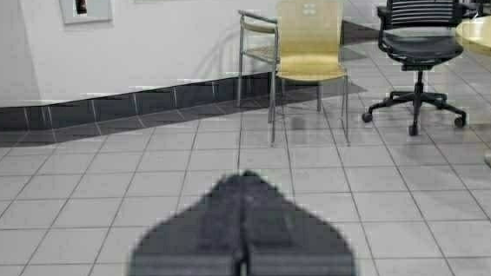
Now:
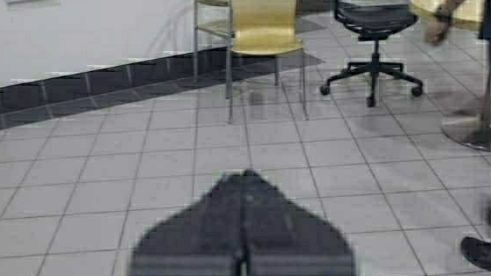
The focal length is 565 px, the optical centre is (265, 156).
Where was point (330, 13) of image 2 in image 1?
[373, 42]
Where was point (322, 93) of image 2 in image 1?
[364, 120]
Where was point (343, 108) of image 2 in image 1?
[385, 136]
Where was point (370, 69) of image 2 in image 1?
[413, 98]
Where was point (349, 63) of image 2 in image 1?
[392, 92]
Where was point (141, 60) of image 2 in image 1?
[188, 82]
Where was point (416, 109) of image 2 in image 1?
[459, 140]
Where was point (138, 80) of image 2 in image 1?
[184, 101]
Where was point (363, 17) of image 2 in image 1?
[406, 47]
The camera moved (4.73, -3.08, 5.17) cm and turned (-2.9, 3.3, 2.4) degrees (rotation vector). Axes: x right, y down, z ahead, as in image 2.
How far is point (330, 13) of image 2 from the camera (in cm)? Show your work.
Match in image 1: (373, 42)
Lens distortion: small
Without the rotation = (373, 42) rotated by (2.9, -3.3, -2.4) degrees = (335, 9)
Shift in x = 335 - 330 = 5 px, too small to triangulate
Estimated depth ≈ 502.4 cm
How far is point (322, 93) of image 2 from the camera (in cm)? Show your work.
Match in image 1: (364, 120)
Lens distortion: small
Without the rotation = (364, 120) rotated by (2.9, -3.3, -2.4) degrees = (329, 88)
Shift in x = 329 - 322 = 7 px, too small to triangulate
Estimated depth ≈ 328.2 cm
